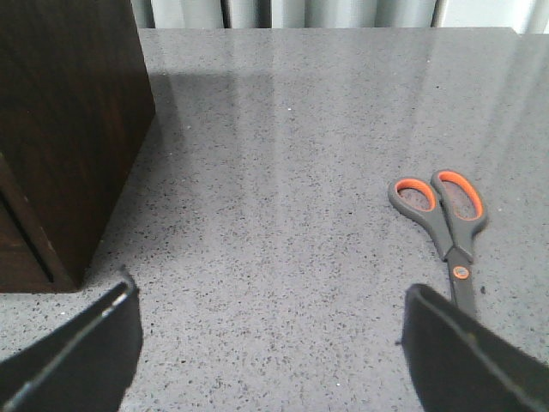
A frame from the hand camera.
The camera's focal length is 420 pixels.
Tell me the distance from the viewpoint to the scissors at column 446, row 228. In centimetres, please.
Approximately 33.9 centimetres.
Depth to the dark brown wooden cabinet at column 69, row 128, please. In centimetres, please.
Approximately 28.6 centimetres.
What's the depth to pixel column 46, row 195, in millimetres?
Approximately 262 millimetres.
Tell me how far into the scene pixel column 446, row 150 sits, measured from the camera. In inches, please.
Approximately 17.0 inches.
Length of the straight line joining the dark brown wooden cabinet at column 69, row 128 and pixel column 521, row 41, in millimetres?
Approximately 624 millimetres.
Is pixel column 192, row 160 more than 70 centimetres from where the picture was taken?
Nope.
